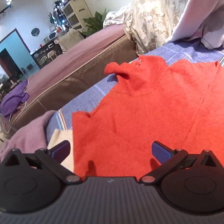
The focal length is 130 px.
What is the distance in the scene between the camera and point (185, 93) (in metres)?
0.284

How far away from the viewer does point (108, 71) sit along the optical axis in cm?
38.9

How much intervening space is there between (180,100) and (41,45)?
5089mm

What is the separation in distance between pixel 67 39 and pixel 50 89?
6.027 feet

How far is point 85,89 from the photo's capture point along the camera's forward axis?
0.870 meters

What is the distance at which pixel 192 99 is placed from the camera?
0.869 ft

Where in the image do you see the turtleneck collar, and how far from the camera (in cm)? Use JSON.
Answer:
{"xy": [126, 72], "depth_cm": 36.2}

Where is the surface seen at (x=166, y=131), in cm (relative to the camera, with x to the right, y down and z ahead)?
(10.9, 3.9, 24.1)

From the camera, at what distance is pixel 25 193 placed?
0.042m

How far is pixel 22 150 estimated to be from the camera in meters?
0.325

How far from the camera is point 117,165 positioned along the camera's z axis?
22.4cm

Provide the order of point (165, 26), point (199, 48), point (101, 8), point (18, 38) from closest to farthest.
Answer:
point (199, 48), point (165, 26), point (101, 8), point (18, 38)

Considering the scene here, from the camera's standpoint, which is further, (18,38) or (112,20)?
(18,38)

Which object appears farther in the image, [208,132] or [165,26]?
[165,26]

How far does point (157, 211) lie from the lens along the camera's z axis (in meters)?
0.039

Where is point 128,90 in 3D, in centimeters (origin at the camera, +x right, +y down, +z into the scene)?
(4.7, -6.0, 35.0)

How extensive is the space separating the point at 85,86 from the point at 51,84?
22.7 centimetres

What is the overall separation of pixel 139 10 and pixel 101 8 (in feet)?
4.313
